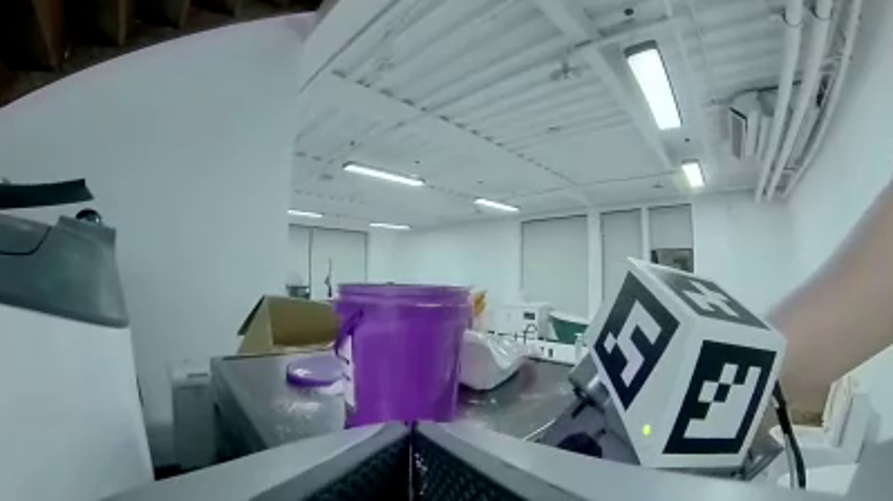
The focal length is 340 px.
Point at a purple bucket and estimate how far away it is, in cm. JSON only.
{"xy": [408, 347], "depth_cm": 33.9}
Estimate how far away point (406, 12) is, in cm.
183.2
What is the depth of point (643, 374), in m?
0.125
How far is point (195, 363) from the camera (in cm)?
106.8
